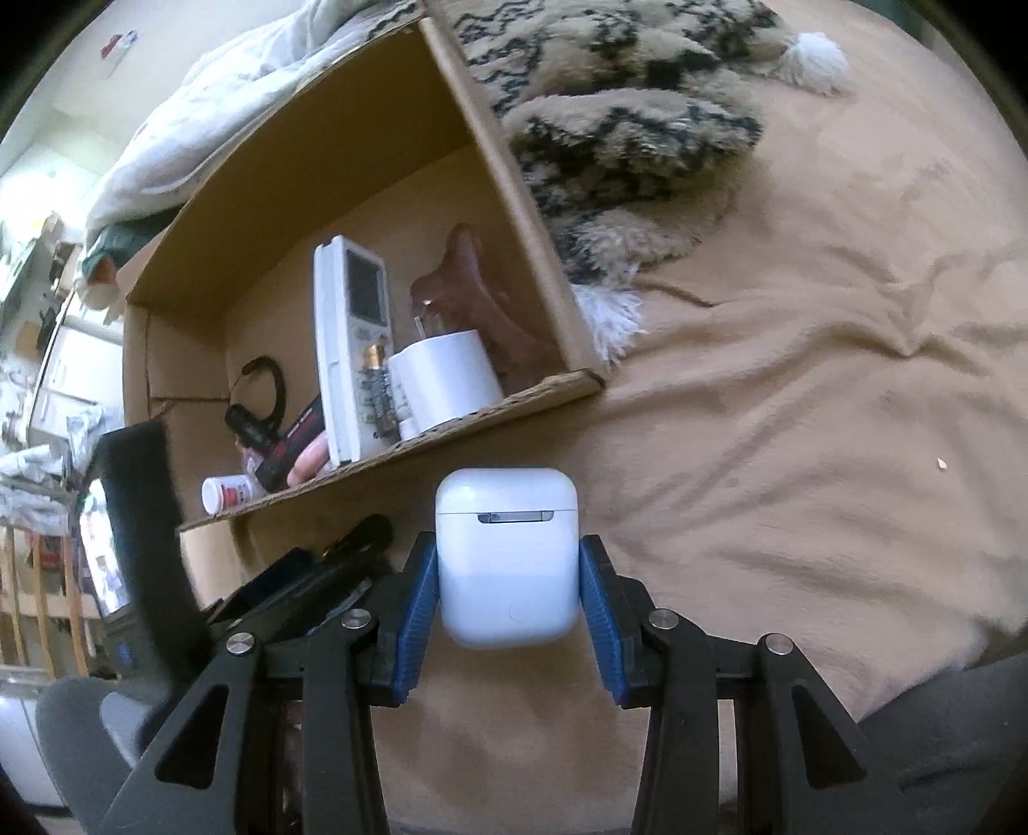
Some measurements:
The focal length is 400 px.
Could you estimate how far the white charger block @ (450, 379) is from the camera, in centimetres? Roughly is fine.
About 16 centimetres.
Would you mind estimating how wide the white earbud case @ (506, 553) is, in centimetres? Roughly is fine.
About 4 centimetres.
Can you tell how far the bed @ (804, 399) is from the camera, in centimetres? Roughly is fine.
About 13 centimetres.
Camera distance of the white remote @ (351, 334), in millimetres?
About 174 millimetres.
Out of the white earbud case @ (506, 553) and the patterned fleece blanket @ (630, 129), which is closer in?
The white earbud case.
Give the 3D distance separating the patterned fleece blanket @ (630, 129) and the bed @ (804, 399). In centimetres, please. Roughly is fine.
About 14 centimetres.
